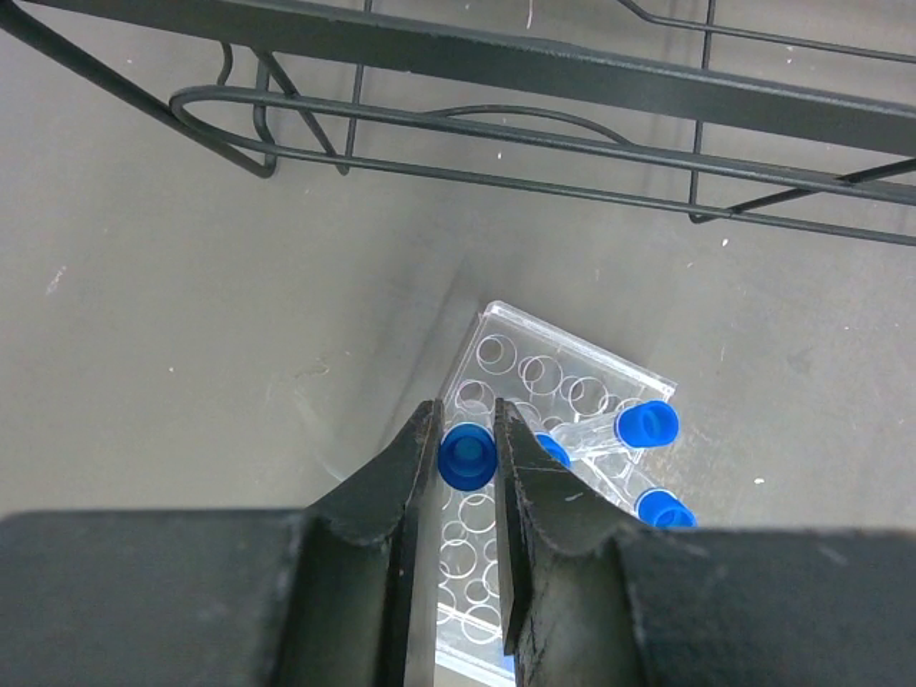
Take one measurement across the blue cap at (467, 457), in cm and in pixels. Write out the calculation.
Actual size ≈ 1.5 cm
Opposite edges: (467, 422), (467, 490)
Size in pixels = 490 − 422 = 68 px
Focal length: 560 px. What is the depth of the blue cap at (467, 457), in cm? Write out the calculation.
Depth = focal length × actual size ÷ size in pixels = 560 × 1.5 ÷ 68 = 12.4 cm
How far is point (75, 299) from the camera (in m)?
0.231
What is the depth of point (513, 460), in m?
0.101
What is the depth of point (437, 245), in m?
0.237
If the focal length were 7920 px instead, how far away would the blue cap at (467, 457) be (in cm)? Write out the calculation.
Depth = focal length × actual size ÷ size in pixels = 7920 × 1.5 ÷ 68 = 174.7 cm
